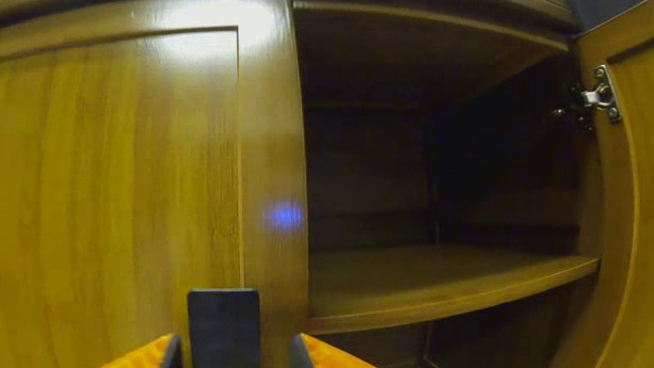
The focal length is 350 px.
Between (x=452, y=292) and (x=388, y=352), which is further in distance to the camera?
(x=388, y=352)

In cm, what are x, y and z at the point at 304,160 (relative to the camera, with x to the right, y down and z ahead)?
(-1.1, -1.3, 17.2)

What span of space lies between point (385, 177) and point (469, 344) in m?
0.343

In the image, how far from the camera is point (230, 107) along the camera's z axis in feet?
0.545

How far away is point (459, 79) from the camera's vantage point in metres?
0.366

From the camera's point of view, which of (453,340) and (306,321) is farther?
(453,340)

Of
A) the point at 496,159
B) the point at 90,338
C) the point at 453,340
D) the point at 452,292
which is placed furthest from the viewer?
the point at 453,340

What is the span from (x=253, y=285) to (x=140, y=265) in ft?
0.193

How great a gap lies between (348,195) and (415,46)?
0.327 meters

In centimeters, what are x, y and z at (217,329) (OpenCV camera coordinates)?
(-4.1, 6.7, 12.1)

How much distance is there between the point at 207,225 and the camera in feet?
0.518

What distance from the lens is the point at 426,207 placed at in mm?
582

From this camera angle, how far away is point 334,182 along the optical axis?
0.549 meters

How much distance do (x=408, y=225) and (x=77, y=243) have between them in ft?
1.674

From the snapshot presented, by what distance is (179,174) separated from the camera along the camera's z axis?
0.157 meters

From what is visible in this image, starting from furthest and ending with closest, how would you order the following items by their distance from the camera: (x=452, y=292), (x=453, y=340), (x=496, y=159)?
(x=453, y=340) → (x=496, y=159) → (x=452, y=292)

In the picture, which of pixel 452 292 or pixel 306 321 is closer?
pixel 306 321

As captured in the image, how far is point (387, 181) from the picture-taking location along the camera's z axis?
570 millimetres

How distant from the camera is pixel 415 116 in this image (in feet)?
1.907

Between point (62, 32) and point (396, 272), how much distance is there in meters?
0.349

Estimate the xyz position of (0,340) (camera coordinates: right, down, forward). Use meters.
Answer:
(-0.193, 0.119, 0.116)

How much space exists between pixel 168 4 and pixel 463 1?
210 mm

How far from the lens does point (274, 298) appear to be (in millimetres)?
160
